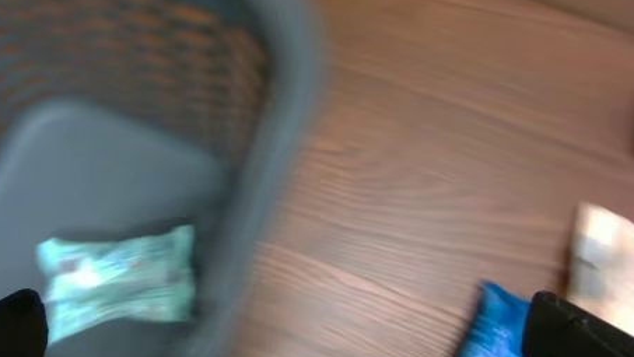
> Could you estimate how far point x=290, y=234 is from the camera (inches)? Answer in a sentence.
The z-distance from the camera to point x=290, y=234 is 17.9 inches.
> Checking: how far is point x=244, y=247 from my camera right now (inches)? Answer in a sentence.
The distance from the camera to point x=244, y=247 is 6.7 inches.
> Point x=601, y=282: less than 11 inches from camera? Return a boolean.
false
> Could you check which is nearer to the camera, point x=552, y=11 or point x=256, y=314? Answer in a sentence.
Between point x=552, y=11 and point x=256, y=314, the one more in the foreground is point x=256, y=314.
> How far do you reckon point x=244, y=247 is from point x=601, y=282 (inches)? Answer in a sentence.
The straight-line distance between point x=244, y=247 and point x=601, y=282 is 17.7 inches.
